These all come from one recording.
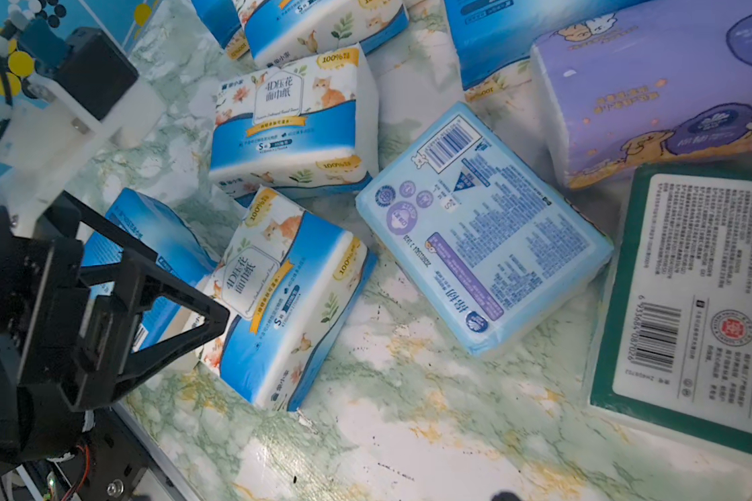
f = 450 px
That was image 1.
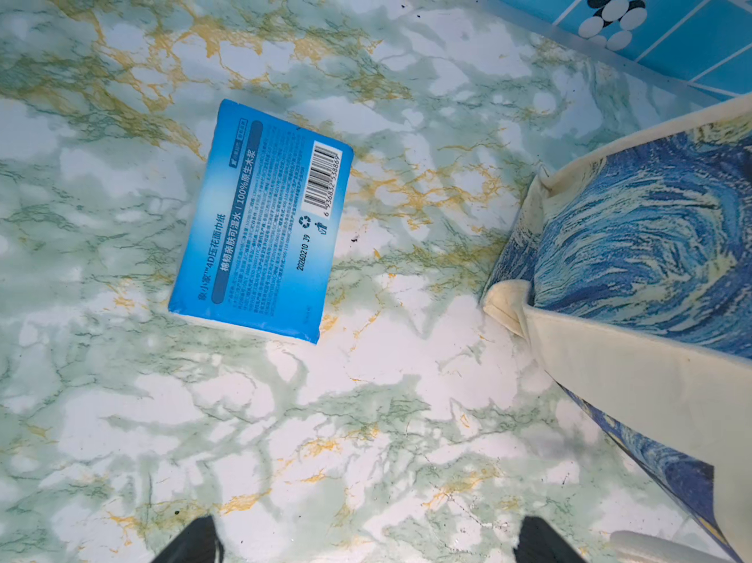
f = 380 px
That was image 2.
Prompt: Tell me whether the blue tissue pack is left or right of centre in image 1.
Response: right

